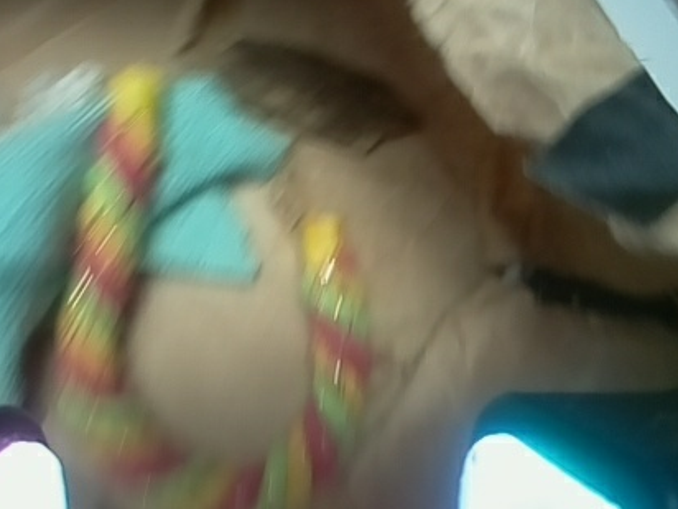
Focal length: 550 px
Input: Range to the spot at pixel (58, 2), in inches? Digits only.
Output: 6
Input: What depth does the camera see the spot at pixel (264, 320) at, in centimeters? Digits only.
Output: 17
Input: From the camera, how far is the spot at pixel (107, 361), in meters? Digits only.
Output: 0.16
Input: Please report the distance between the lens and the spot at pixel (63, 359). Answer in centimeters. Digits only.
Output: 15
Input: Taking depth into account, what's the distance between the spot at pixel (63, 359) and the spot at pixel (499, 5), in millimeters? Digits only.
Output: 146
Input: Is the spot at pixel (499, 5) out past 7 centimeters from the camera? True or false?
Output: true
